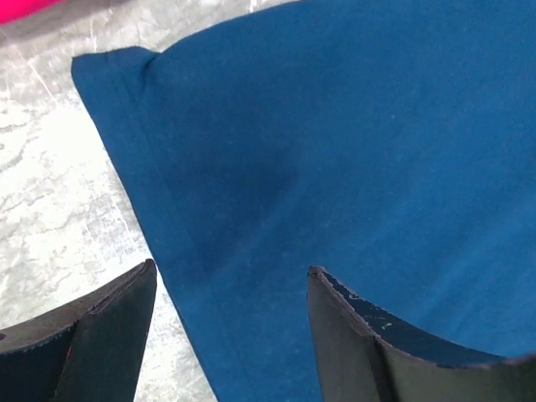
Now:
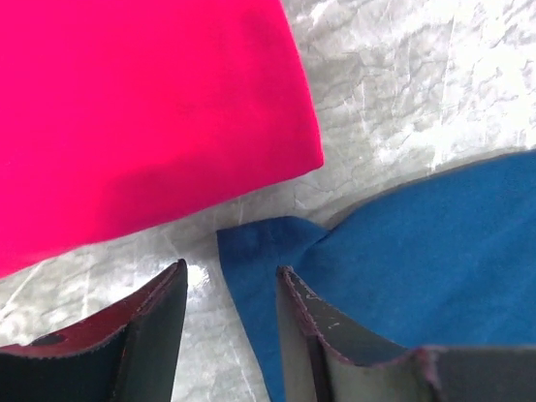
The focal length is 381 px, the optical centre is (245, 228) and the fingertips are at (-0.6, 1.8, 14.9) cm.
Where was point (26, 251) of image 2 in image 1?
out of view
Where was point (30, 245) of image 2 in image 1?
out of view
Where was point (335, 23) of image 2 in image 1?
out of view
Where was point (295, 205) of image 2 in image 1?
[139, 40]
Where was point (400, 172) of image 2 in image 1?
[224, 13]
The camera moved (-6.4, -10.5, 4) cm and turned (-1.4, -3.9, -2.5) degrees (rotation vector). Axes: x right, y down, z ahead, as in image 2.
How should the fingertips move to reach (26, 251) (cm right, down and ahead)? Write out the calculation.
Same point in image 1: out of view, so can't triangulate
Estimated depth: about 13.2 cm
Right of the camera = (x - centre x) * depth / focal length = (26 - 245) * 13.2 / 381 = -7.6 cm
Down from the camera = (y - centre y) * depth / focal length = (251 - 228) * 13.2 / 381 = 0.8 cm
Offset = (right, down, depth) - fingertips = (-7.6, 0.8, 13.2) - (-0.6, 1.8, 14.9) = (-7.0, -1.0, -1.7) cm
Is that point where the fingertips would close? no
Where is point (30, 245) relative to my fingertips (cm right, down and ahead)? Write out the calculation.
Same point in image 1: out of view, so can't triangulate
Estimated depth: about 13.1 cm
Right of the camera = (x - centre x) * depth / focal length = (30 - 245) * 13.1 / 381 = -7.4 cm
Down from the camera = (y - centre y) * depth / focal length = (245 - 228) * 13.1 / 381 = 0.6 cm
Offset = (right, down, depth) - fingertips = (-7.4, 0.6, 13.1) - (-0.6, 1.8, 14.9) = (-6.8, -1.2, -1.8) cm
Is that point where the fingertips would close? no
